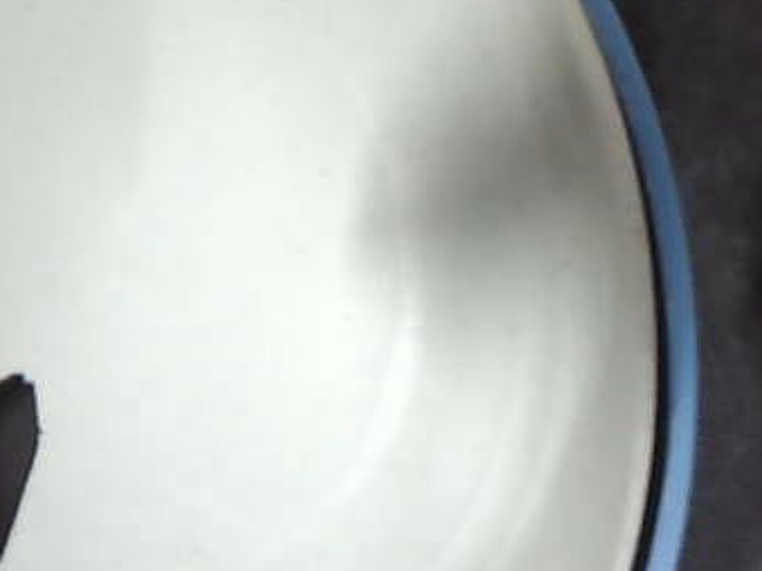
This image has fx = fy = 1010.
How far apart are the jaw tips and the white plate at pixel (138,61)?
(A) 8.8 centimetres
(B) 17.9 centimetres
A
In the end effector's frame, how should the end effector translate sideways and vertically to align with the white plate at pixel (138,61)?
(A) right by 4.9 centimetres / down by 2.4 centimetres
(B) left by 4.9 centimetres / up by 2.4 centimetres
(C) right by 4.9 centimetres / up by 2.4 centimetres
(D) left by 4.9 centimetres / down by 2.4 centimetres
B
